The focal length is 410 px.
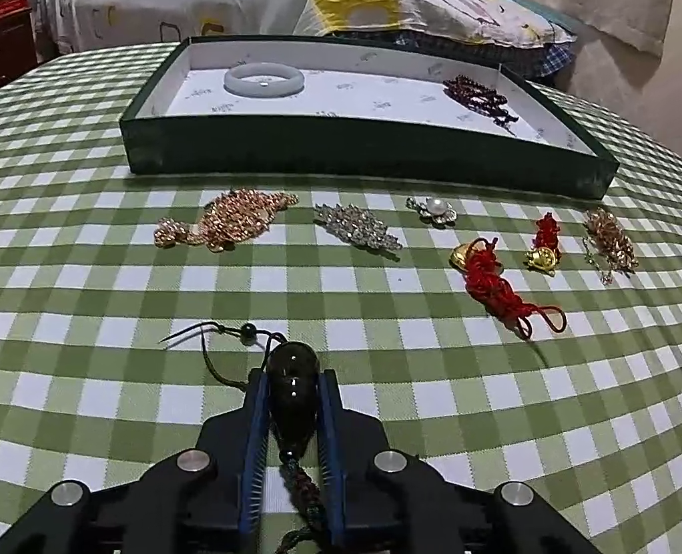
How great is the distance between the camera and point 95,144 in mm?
234

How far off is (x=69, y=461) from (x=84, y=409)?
0.065ft

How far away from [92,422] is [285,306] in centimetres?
8.4

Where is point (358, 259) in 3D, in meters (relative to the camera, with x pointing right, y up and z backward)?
(0.008, 0.008, -0.183)

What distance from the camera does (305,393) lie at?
11.5 centimetres

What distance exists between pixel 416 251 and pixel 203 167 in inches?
4.88

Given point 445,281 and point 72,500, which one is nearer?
point 72,500

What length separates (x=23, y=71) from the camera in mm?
1388

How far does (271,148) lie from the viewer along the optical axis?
0.213 meters

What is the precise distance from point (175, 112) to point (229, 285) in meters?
0.185

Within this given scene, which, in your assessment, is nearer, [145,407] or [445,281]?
[145,407]

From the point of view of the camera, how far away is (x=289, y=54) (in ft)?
1.167

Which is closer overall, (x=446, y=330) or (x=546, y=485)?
(x=546, y=485)

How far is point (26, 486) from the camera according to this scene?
8.8cm

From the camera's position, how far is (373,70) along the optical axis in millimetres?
379

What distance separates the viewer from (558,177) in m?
0.248

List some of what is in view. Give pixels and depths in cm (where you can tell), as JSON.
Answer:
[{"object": "dark bead bracelet", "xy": [484, 95]}, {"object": "dark oval stone pendant", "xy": [293, 395], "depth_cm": 11.4}, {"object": "pale jade bangle", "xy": [264, 81]}, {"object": "dark green tray", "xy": [360, 155], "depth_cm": 22.3}]

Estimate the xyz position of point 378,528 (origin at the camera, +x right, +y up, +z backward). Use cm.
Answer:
(0.8, -4.5, -6.4)
